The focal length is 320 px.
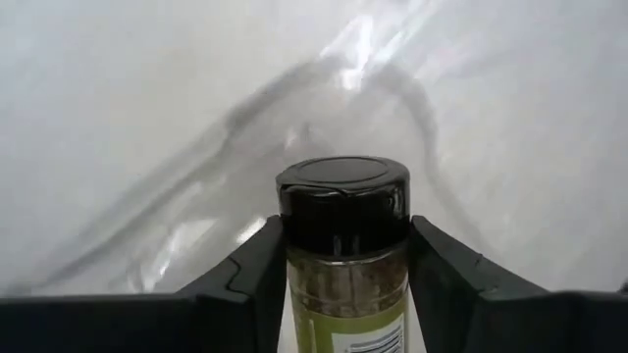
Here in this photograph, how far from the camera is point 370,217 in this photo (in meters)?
0.086

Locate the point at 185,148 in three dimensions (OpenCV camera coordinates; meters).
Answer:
(-0.074, -0.018, 0.181)

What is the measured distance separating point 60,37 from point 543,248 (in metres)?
0.332

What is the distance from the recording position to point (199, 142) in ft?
0.598

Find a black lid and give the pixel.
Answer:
(343, 191)

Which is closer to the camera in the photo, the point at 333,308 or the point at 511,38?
the point at 333,308

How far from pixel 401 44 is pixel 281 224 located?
0.149 m

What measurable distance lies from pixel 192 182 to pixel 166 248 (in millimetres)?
43

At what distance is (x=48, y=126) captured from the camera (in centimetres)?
16.8

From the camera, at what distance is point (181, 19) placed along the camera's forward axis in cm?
17.2

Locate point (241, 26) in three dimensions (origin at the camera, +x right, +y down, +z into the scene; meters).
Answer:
(-0.042, -0.086, 0.177)

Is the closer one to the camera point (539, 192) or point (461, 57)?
point (461, 57)

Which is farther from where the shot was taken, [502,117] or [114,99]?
[502,117]

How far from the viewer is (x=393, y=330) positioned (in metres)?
0.093

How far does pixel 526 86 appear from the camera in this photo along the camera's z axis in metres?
0.211

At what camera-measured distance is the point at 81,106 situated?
17.0 centimetres

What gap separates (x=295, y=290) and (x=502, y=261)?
19.3cm

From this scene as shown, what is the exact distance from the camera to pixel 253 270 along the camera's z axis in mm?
69
